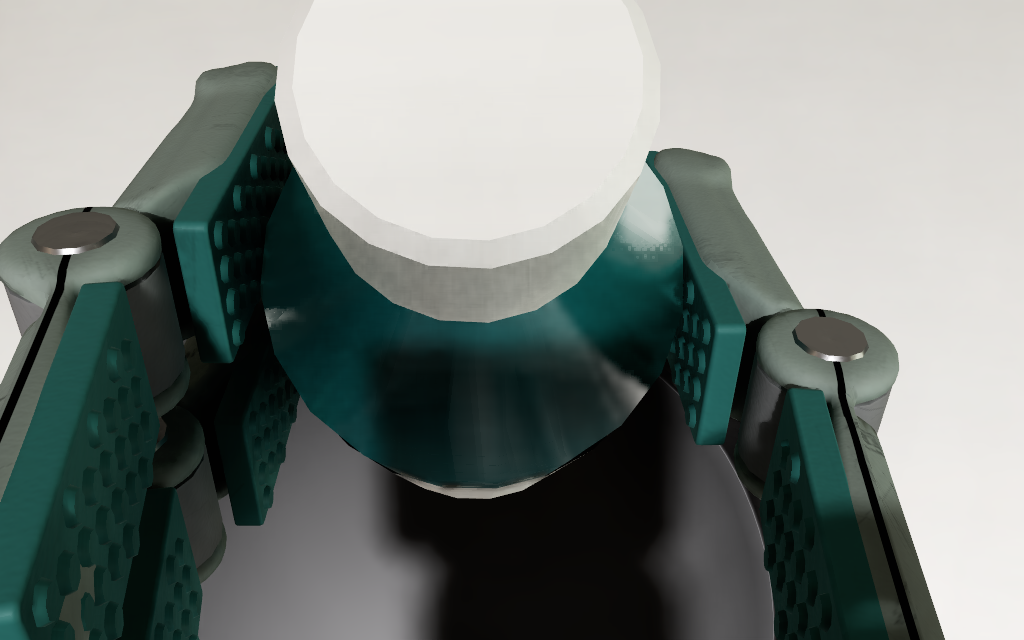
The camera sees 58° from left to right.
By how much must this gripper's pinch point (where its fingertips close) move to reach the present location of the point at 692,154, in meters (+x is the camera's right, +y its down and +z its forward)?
(0.032, -0.016, 0.006)

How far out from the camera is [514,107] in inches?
2.49

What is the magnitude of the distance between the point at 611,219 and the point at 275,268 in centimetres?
5.3

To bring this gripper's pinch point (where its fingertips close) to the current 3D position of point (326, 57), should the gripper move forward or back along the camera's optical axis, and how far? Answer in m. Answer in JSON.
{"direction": "back", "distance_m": 0.069}

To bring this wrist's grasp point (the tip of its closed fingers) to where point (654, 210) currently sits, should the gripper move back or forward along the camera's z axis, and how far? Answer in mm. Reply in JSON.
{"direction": "back", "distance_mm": 24}

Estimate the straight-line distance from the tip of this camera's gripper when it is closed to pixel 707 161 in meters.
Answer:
0.038

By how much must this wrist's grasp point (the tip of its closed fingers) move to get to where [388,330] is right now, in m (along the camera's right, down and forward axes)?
(-0.007, 0.010, -0.041)

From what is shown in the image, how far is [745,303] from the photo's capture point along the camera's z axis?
0.110 metres

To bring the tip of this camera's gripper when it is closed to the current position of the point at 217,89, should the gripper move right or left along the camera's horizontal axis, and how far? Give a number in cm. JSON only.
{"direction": "left", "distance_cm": 3.4}

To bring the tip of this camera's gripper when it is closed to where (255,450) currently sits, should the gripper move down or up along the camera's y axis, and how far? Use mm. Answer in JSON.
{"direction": "down", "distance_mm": 25}

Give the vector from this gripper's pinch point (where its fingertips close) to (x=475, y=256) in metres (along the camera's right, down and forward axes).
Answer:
(0.003, 0.004, -0.071)

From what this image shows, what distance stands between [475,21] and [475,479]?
5.9cm

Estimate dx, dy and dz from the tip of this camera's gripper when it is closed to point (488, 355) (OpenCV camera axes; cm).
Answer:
(0.3, 1.2, -4.2)

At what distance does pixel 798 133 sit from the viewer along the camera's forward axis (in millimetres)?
330

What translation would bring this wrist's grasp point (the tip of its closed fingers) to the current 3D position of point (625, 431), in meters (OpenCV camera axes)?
(0.042, 0.045, 0.171)

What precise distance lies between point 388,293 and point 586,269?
0.017 m

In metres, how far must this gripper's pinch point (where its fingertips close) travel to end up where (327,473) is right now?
0.182

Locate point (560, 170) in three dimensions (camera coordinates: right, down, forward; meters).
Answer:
(0.003, -0.010, 0.062)

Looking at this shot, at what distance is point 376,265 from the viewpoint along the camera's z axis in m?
0.068

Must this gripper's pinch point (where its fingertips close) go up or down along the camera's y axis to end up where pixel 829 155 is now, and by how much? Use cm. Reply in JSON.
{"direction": "up", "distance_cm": 4.9}
